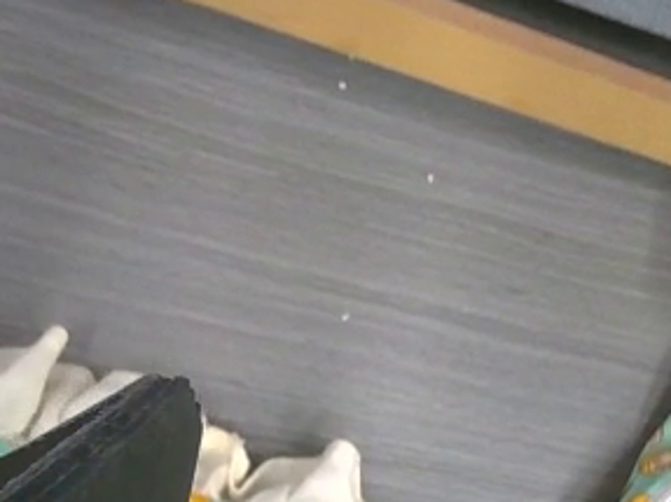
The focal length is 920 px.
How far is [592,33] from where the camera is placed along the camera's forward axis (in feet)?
1.22

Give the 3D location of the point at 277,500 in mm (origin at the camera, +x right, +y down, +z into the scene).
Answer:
(-20, 91, 339)

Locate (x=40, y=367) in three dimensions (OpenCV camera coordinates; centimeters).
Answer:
(-10.0, 4.1, 33.6)

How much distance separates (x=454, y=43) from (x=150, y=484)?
0.755 ft

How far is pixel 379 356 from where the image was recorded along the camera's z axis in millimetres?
388

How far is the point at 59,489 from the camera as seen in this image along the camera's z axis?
10.3 centimetres

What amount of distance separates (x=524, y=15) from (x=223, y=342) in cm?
18.1

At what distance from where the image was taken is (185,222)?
1.264 ft

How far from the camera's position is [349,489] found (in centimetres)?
34.5

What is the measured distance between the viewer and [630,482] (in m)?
0.38

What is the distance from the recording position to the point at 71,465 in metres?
0.11

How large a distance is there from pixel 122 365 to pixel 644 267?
0.763ft

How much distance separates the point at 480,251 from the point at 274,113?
0.11 meters

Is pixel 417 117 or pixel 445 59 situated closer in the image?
pixel 445 59

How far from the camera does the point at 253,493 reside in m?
0.35

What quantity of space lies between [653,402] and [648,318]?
39 mm

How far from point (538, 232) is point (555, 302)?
33mm

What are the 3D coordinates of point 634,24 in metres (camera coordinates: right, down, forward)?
(0.121, -0.092, 0.361)

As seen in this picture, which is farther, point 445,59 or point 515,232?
point 515,232

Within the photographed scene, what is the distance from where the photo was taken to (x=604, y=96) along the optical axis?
32.8cm
